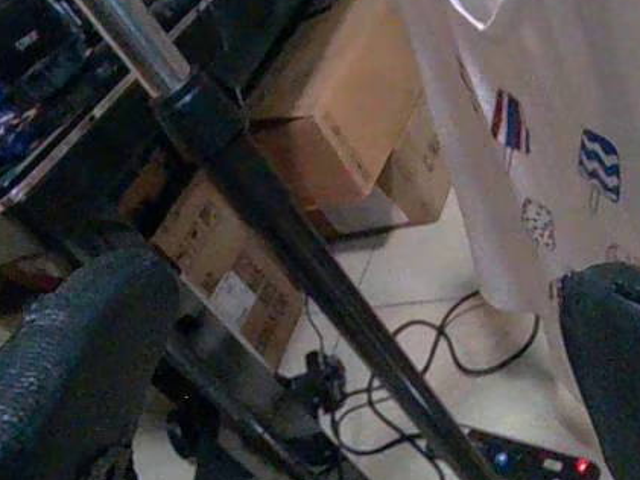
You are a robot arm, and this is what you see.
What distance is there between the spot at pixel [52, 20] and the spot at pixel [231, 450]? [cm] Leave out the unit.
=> 71.9
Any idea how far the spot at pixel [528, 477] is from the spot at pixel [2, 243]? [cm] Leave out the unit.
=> 71.5
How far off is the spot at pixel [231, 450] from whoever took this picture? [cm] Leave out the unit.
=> 85.1
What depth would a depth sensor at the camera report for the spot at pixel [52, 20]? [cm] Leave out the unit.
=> 98.3
